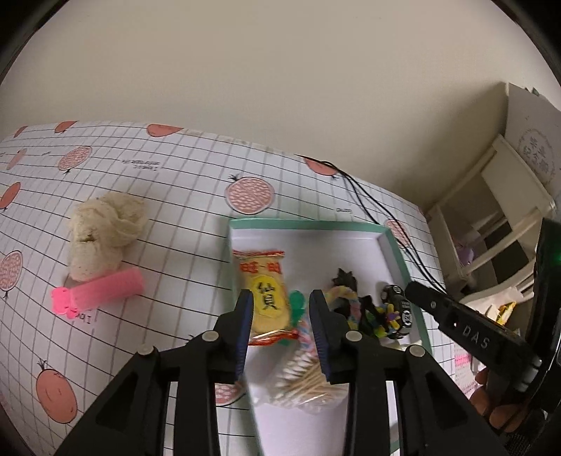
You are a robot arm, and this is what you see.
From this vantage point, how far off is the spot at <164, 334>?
In camera coordinates, the spot at <164, 334> has a depth of 163 mm.

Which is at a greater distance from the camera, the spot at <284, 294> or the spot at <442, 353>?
Between the spot at <284, 294> and the spot at <442, 353>, the one lying at greater depth is the spot at <442, 353>.

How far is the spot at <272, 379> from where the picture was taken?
The range from the camera to the spot at <272, 379> is 143 mm.

